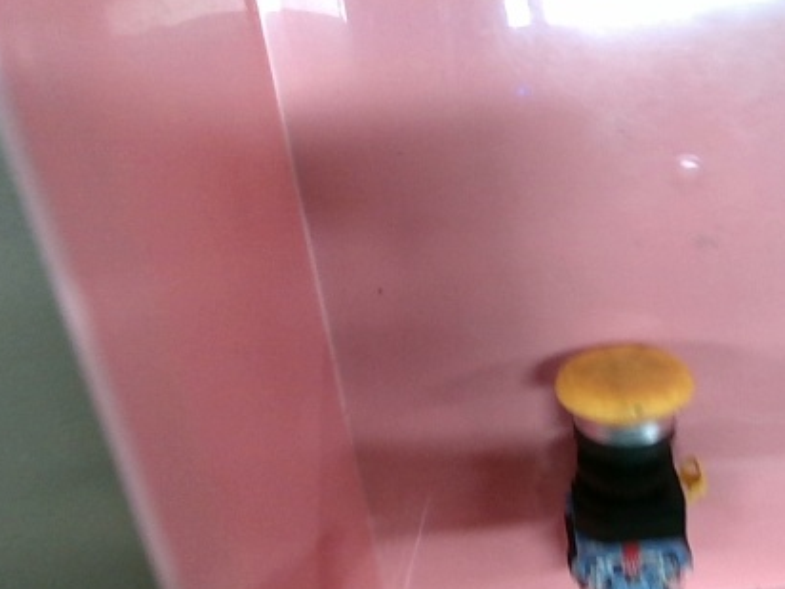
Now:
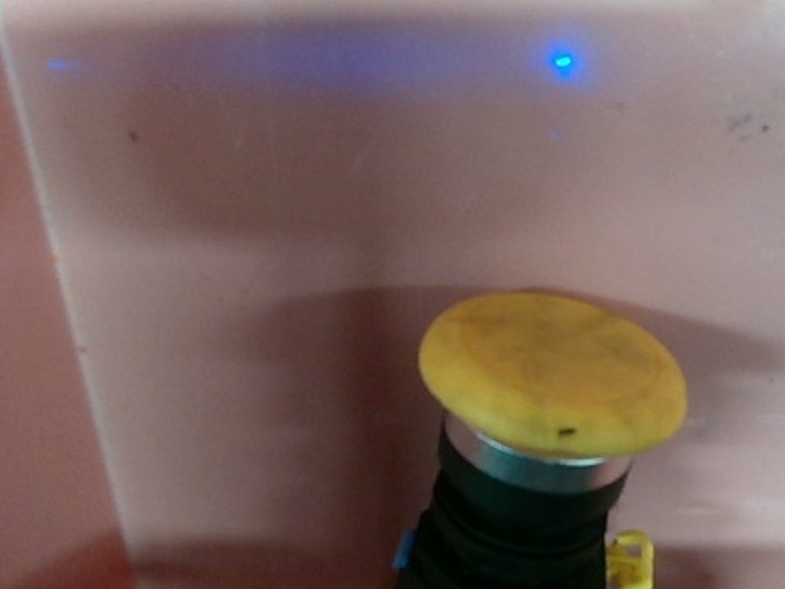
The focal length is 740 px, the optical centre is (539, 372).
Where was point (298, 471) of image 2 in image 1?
[474, 466]
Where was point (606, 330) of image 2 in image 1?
[646, 359]
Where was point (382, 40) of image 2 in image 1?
[512, 228]
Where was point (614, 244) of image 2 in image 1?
[643, 313]
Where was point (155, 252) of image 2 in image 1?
[391, 351]
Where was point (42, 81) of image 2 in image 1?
[331, 270]
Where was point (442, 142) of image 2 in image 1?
[547, 273]
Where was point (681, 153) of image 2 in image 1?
[672, 262]
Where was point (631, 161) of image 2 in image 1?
[647, 269]
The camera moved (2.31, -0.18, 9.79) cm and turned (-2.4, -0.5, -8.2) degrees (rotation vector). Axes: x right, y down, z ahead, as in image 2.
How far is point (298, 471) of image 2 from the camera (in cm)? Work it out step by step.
In image 1: (474, 466)
Lens distortion: small
With the camera's turn undone = (474, 466) rotated by (2.4, 0.5, 8.2) degrees = (470, 425)
Parallax in x = 470 − 298 = 172 px
Pixels from centre = 470 − 539 = -69 px
Depth = (focal length × move right − pixels from centre × move ahead) / parallax = (740 × 2.31 − (-69) × 9.79) / 172 = (1709.4 − (-675.51)) / 172 = 2384.91 / 172 = 13.9 cm
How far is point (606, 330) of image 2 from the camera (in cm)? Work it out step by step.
In image 1: (646, 359)
Lens distortion: small
With the camera's turn undone = (646, 359) rotated by (2.4, 0.5, 8.2) degrees = (656, 344)
Parallax in x = 656 − 606 = 50 px
Pixels from centre = 656 − 539 = 117 px
Depth = (focal length × move right − pixels from centre × move ahead) / parallax = (740 × 2.31 − 117 × 9.79) / 50 = (1709.4 − 1145.43) / 50 = 563.97 / 50 = 11.3 cm
